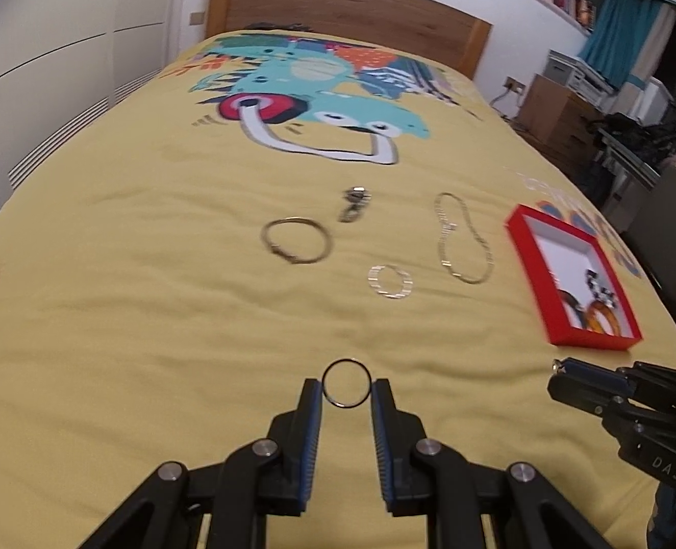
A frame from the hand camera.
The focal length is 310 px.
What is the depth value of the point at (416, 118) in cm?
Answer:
The scene depth at the point at (416, 118) is 69.3 cm.
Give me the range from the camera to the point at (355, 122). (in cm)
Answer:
From the viewpoint of this photo, the point at (355, 122) is 55.9 cm away.
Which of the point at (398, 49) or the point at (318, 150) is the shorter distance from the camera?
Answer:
Of the point at (398, 49) and the point at (318, 150), nearest the camera position is the point at (318, 150).
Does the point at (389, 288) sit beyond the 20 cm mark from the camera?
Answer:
yes
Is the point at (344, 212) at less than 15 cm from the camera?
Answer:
no
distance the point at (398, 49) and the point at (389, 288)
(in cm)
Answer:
Going straight from the point at (398, 49) to the point at (389, 288) covers 174.1 cm.
